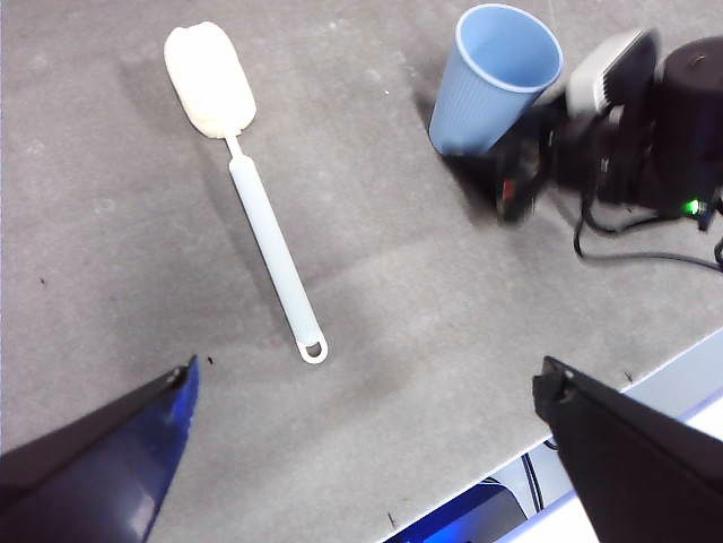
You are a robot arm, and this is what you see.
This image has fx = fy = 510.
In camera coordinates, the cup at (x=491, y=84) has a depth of 0.37 meters.
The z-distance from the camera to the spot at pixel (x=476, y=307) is 0.41 meters.
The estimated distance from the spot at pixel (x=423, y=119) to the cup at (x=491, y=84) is 0.12 meters.
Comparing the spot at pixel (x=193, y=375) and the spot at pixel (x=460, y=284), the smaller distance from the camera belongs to the spot at pixel (x=193, y=375).
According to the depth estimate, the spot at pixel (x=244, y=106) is 0.40 meters from the camera.
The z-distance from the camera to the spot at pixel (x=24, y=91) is 0.40 meters.
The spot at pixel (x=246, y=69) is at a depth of 0.46 meters.
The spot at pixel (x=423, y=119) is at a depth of 0.47 meters.
